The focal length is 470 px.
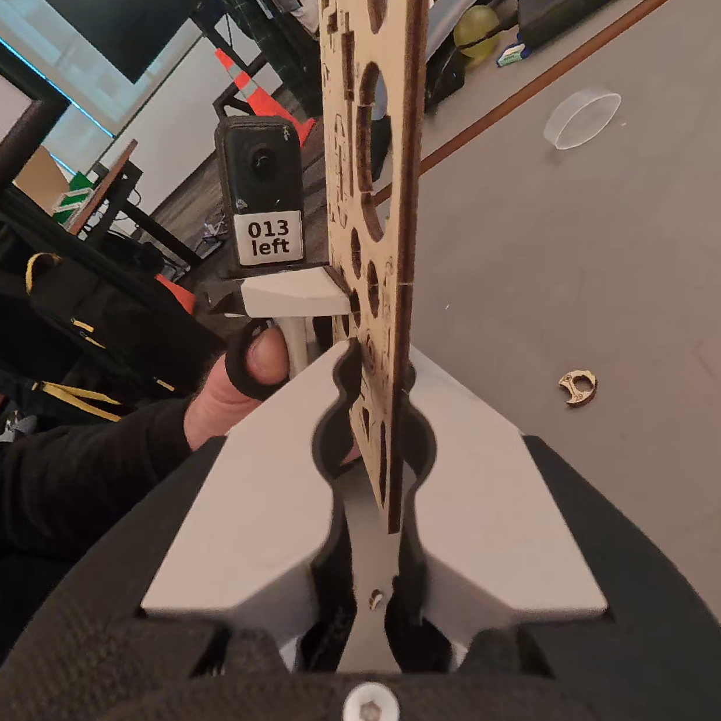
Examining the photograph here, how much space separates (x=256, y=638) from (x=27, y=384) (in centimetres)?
142.8

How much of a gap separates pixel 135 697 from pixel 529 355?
234mm

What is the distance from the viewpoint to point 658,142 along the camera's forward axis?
274mm

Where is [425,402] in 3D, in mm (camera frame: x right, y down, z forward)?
(14, 10, 103)

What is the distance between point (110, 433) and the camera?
336 millimetres

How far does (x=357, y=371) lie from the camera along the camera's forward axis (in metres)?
0.123

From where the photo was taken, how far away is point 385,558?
0.776 feet

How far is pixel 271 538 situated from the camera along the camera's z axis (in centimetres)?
7.2

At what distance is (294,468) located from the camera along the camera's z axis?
86 mm

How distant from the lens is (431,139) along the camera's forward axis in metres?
0.466

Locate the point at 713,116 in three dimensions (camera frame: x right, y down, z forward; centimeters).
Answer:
(19.3, -13.2, 25.9)

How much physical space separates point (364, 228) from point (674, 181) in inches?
8.58

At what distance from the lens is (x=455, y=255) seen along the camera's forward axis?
345 millimetres

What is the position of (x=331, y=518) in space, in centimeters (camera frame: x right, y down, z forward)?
(-0.5, 2.6, 7.5)

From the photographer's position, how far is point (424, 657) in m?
0.193
